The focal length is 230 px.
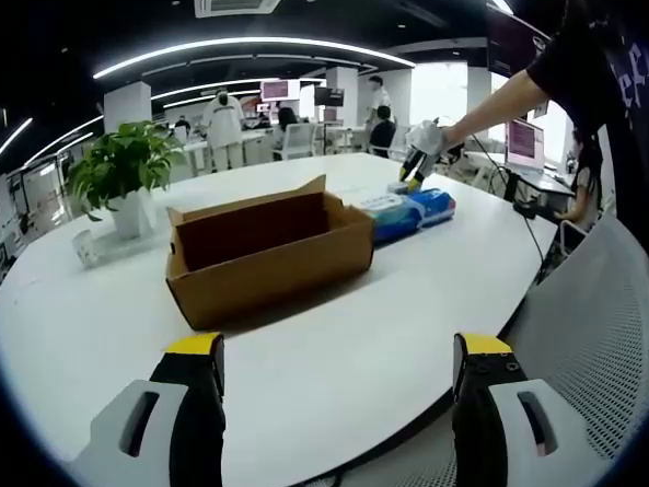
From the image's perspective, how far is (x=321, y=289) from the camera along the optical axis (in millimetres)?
337

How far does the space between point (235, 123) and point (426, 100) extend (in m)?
4.67

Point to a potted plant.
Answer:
[123, 175]

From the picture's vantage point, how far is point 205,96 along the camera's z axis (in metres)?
4.96

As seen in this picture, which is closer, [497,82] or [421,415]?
[421,415]

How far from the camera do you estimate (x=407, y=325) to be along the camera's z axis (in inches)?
10.67

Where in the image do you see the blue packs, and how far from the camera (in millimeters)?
(409,212), 454 millimeters

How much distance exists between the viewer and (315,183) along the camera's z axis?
485mm

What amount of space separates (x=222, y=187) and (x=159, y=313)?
0.62 meters

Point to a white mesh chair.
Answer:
(600, 346)

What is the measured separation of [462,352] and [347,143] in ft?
13.38

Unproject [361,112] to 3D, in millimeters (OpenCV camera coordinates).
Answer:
(1114, -4048, 6259)

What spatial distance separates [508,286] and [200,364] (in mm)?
439

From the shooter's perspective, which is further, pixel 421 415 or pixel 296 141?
pixel 296 141

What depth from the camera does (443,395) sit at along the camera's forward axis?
0.589ft

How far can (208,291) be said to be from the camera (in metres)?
0.25

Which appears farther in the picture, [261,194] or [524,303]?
[261,194]

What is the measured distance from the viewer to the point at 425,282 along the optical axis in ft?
1.11

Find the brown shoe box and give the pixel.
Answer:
[269,246]

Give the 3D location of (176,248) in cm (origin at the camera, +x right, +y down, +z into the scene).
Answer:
(-21.9, 1.0, 29.2)

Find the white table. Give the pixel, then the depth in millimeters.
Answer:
[338, 368], 226 millimeters

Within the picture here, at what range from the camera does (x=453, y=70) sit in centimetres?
362.9
